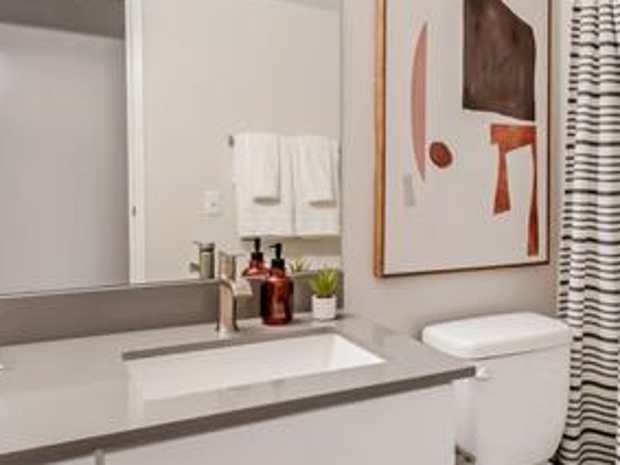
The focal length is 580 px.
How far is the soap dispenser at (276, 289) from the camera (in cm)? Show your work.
Edges: (277, 242), (276, 325)
Physical span ≈ 20.8 cm
Apparent span = √((277 − 276)² + (325 − 242)²) = 83 px
Distance = focal length × physical span ÷ apparent span = 580 × 20.8 ÷ 83 = 145.3 cm
